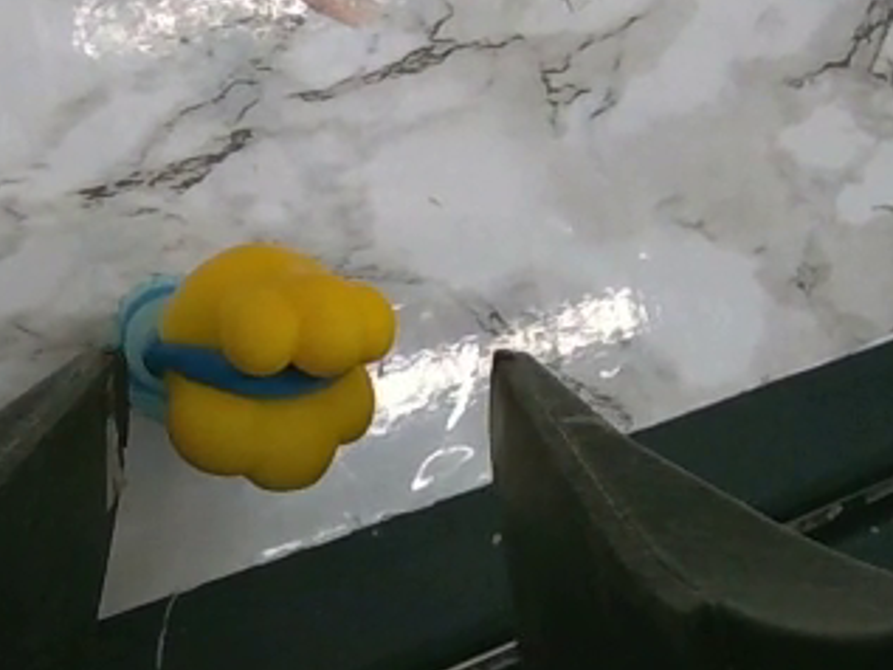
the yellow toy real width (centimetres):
3.0
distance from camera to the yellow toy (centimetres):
13.2
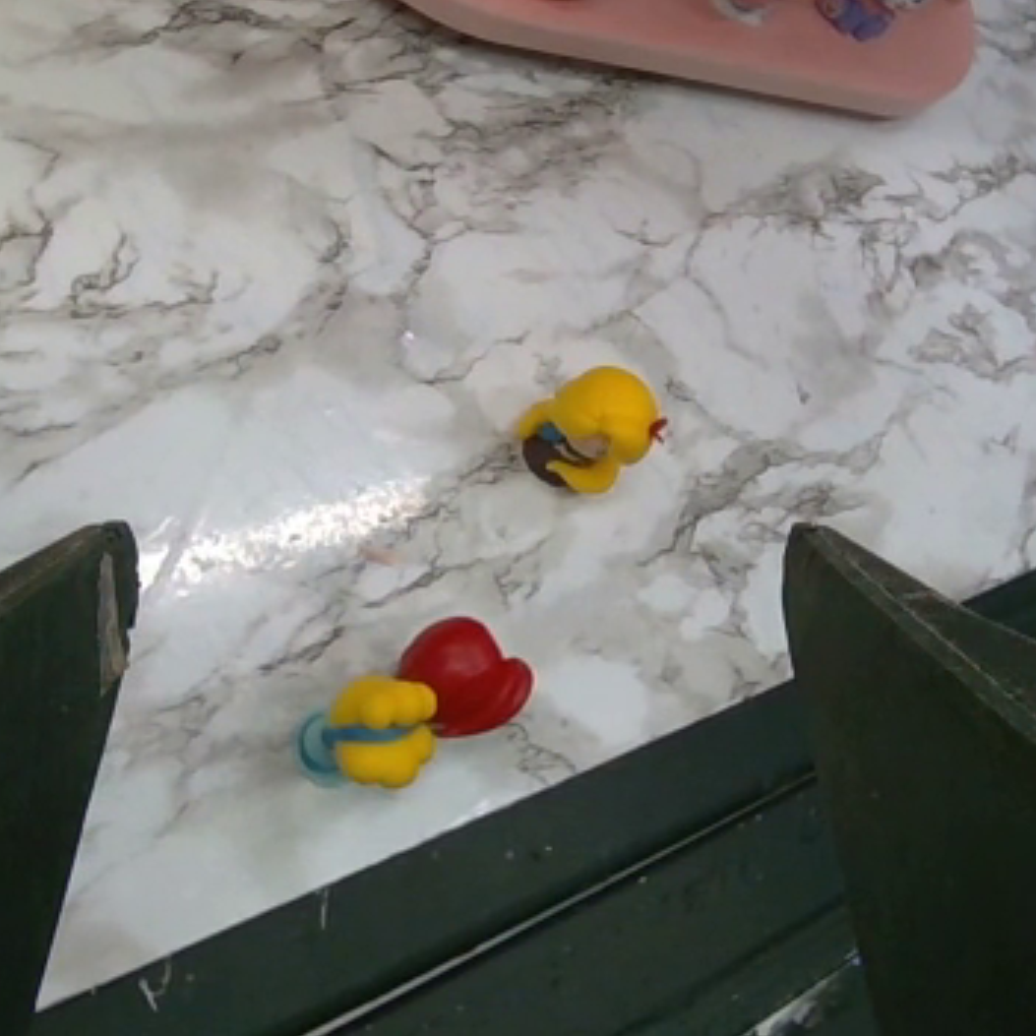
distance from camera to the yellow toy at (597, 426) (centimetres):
39.0
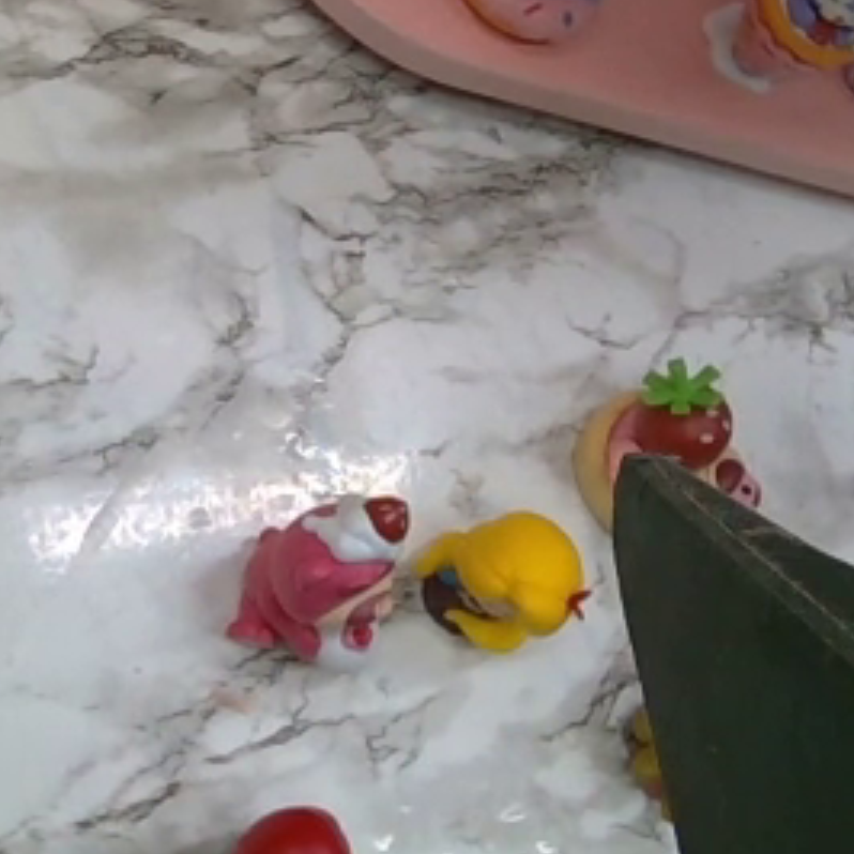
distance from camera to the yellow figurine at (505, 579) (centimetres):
35.8
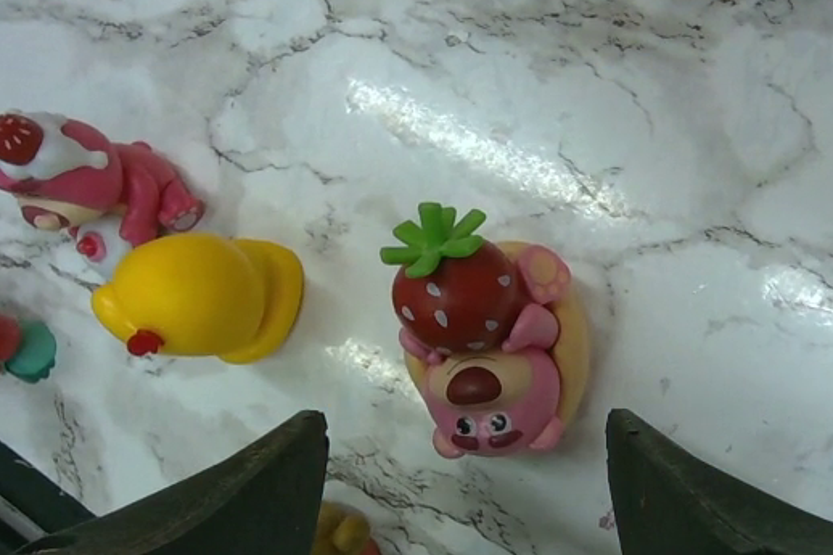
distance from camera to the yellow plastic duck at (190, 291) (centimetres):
16.9
